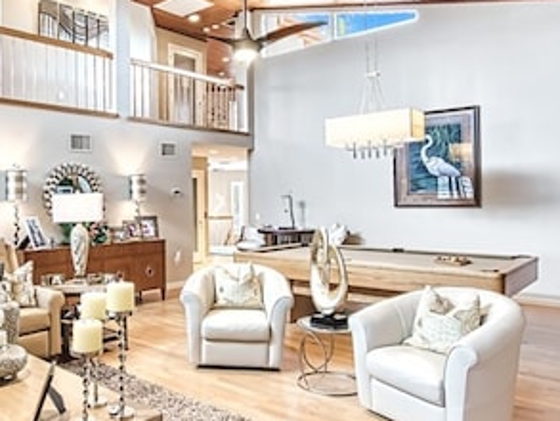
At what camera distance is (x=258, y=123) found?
29.2ft

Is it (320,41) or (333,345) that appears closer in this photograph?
(333,345)

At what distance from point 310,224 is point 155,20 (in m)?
4.31

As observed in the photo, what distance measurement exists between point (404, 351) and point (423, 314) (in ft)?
0.92

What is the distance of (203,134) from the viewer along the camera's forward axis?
792 cm

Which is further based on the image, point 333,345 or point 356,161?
point 356,161

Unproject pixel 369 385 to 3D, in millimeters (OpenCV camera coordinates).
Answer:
(507, 1051, 3351)

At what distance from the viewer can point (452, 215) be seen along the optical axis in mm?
7277

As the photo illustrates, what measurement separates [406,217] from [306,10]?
3139 millimetres

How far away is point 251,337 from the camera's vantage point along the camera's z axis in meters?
4.01

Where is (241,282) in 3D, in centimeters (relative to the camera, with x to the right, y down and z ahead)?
(-34, 58, 430)

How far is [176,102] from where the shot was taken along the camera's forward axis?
8849 millimetres

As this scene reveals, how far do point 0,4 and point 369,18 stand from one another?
200 inches

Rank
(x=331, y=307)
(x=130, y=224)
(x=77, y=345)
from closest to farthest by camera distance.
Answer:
1. (x=77, y=345)
2. (x=331, y=307)
3. (x=130, y=224)

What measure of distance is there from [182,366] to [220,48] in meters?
7.51

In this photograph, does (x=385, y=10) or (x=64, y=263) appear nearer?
(x=64, y=263)

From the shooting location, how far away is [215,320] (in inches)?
158

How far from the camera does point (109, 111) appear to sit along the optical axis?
256 inches

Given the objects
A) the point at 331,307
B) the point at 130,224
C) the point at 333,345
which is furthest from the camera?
the point at 130,224

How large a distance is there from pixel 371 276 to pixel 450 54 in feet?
13.0

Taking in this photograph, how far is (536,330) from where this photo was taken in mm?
5716

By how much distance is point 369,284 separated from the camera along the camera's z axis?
453cm

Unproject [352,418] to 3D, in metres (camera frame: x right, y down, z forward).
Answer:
(0.40, 1.25, 3.33)
